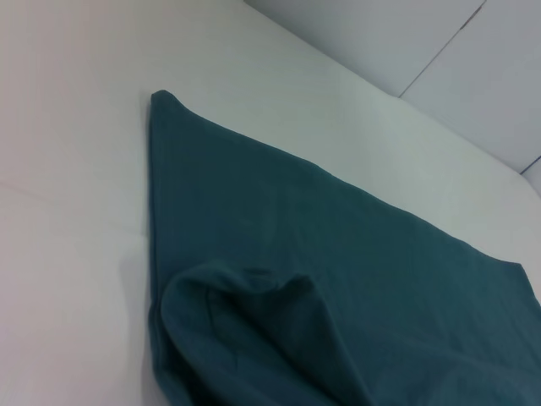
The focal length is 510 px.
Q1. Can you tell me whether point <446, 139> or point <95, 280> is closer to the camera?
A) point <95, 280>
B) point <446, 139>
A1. A

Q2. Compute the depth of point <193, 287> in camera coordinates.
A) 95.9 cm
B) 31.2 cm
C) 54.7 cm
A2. B

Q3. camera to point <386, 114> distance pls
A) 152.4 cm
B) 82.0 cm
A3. B

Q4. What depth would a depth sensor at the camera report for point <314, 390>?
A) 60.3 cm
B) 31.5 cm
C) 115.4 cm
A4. B

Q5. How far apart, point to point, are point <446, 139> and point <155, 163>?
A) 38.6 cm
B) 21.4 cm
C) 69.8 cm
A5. C

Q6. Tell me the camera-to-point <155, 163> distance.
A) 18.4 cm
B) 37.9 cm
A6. B

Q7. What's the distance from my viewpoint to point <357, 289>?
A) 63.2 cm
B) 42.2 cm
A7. B

